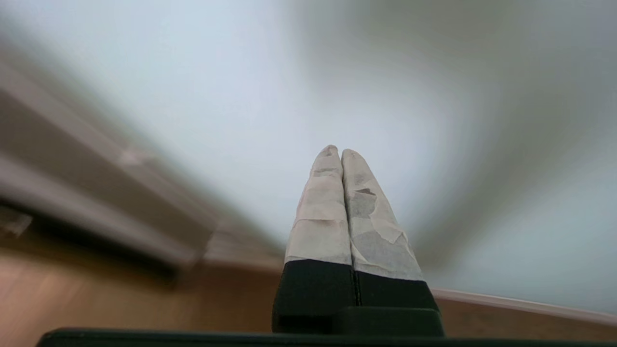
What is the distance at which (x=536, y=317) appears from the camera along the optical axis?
853 millimetres

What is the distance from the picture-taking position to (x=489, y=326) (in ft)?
2.816

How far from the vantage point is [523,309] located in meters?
0.860

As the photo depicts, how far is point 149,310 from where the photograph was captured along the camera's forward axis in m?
1.025

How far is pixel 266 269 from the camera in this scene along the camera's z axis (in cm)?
100.2

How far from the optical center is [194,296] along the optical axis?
3.394 feet

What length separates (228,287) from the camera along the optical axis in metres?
1.027

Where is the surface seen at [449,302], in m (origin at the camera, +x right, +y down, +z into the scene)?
(0.404, 0.373, 0.895)

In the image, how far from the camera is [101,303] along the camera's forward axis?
1064mm

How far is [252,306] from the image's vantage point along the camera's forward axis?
98.9 centimetres
